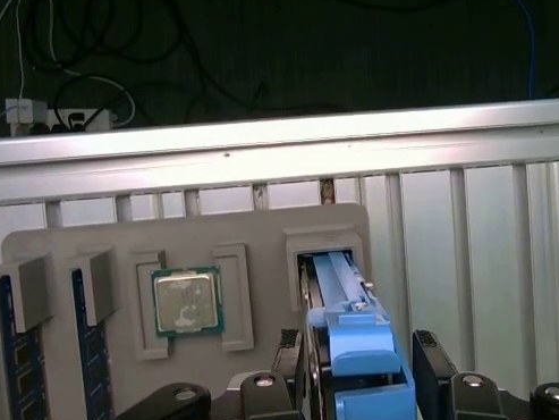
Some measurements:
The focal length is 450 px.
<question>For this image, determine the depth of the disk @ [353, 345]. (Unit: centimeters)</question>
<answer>It's 12.4cm away.</answer>
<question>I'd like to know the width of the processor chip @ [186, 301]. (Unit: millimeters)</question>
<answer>37mm</answer>
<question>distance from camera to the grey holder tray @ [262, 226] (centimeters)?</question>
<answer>I'd say 26.0cm.</answer>
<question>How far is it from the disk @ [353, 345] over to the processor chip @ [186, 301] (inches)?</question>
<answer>The distance is about 5.9in.</answer>
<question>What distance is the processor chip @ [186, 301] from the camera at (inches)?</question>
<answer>9.7in, roughly.</answer>
